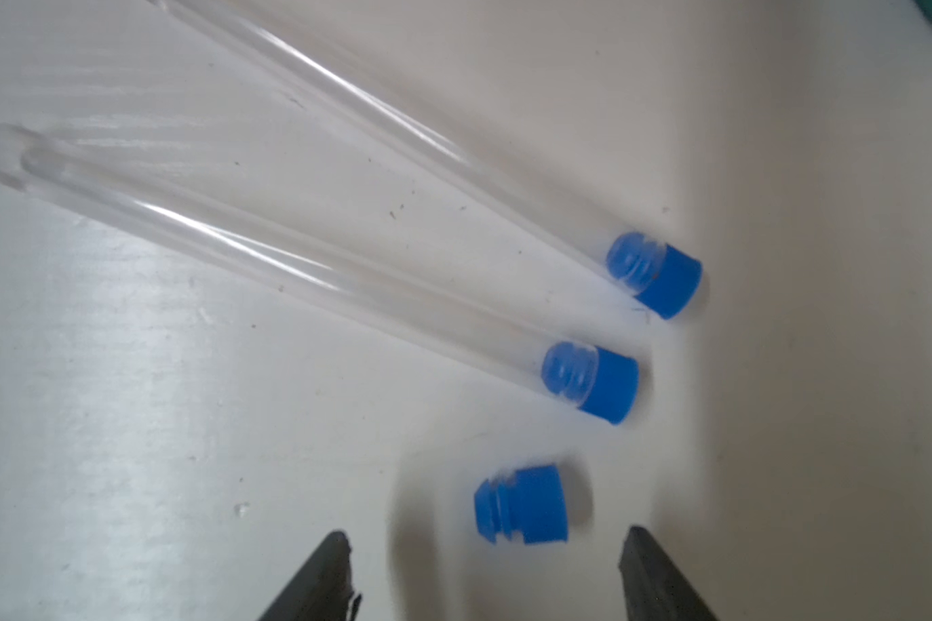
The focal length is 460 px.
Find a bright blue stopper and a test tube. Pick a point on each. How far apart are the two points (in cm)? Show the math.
Bright blue stopper: pixel (658, 273), depth ≈ 11.6 cm
Test tube: pixel (315, 67), depth ≈ 12.3 cm
Offset across the image ≈ 10.4 cm
Depth offset = 12.3 - 11.6 = 0.7 cm
Straight-line distance = √(offset across the image² + depth offset²) = √(10.4² + 0.7²) = 10.4 cm
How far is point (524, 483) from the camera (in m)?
0.11
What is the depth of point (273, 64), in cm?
12.1
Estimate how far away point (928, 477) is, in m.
0.14
